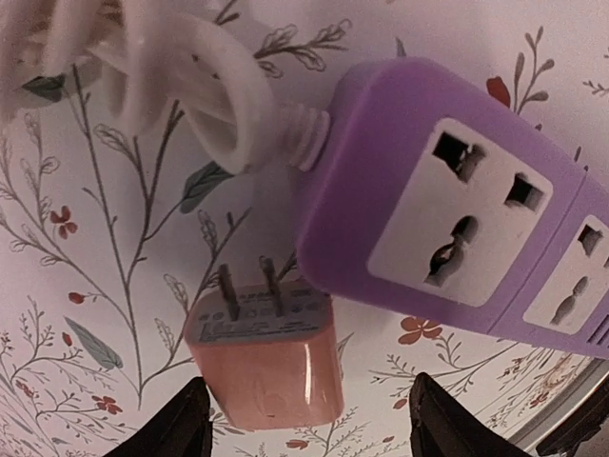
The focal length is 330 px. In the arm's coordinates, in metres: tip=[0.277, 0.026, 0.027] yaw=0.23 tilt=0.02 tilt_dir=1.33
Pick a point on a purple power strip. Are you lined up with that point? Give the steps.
Purple power strip: at (447, 219)
Going straight down, the gripper lands at: (309, 394)
Error right in the image: about 0.028 m
Error up in the image: about 0.062 m
Image right, in the arm's axes = (cos(yaw), sin(yaw)) = (cos(0.23), sin(0.23)) = (0.974, 0.228)
Image up, in the arm's axes = (-sin(yaw), cos(yaw)) = (-0.228, 0.974)
Move = error right * image right + error up * image up = 0.028 * (0.974, 0.228) + 0.062 * (-0.228, 0.974) = (0.013, 0.067) m
New position = tip + move = (0.277, 0.026) + (0.013, 0.067) = (0.290, 0.093) m
Distance to move = sqrt(0.013^2 + 0.067^2) = 0.068 m
Lined up (within 0.02 m)? 0.068 >= 0.02, so no
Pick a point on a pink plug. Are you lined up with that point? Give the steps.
Pink plug: at (266, 366)
Going straight down, the gripper lands at: (309, 394)
Error right in the image: about -0.011 m
Error up in the image: about 0.019 m
Image right, in the arm's axes = (cos(yaw), sin(yaw)) = (cos(0.23), sin(0.23)) = (0.974, 0.228)
Image up, in the arm's axes = (-sin(yaw), cos(yaw)) = (-0.228, 0.974)
Move = error right * image right + error up * image up = -0.011 * (0.974, 0.228) + 0.019 * (-0.228, 0.974) = (-0.015, 0.016) m
New position = tip + move = (0.277, 0.026) + (-0.015, 0.016) = (0.262, 0.042) m
Distance to move = sqrt((-0.015)^2 + 0.016^2) = 0.022 m
Lined up (within 0.02 m)? 0.022 >= 0.02, so no
